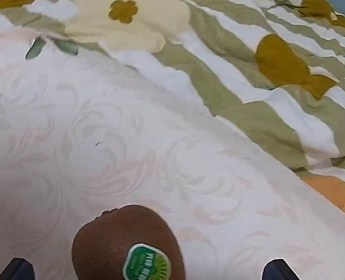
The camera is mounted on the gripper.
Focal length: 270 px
Operator: How far does the green sticker seen at (130, 266) lie from the point of view of this shot in cm? Leave out the unit.
Robot: 10.4
Operator: What's the camera's distance to point (240, 164) in cm? Leave out the unit.
Robot: 18.6
Operator: Work out how far the green sticker seen at (130, 266) is from point (294, 206). Report lengths in cm. Leave out the unit.
Robot: 12.4
Operator: What's the distance to point (104, 58) from the camera position in cm? Leave out the unit.
Robot: 25.1
Operator: So how far away from us is point (2, 231) in this picture in cm? Leave out the unit.
Robot: 14.2
Operator: Tell me if point (98, 198) is beyond 9 cm from the camera.
Robot: yes
Operator: Of the two, point (30, 142) and point (10, 247), which is closest to the camera?
Robot: point (10, 247)
Operator: Camera-to-point (294, 206) range in cm? Leave out the unit.
Robot: 17.3
